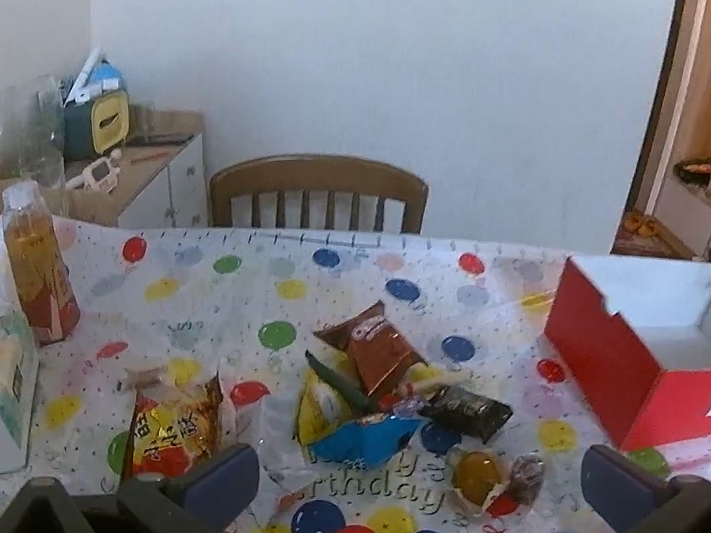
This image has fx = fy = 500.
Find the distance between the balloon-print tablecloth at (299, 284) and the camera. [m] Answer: about 0.607 m
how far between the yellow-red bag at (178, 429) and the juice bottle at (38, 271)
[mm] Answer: about 271 mm
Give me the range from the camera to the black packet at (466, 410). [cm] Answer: about 43.1 cm
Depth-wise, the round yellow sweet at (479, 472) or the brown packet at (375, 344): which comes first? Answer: the round yellow sweet
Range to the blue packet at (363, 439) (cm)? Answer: about 37.0 cm
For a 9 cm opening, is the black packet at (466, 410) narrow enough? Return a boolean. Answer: true
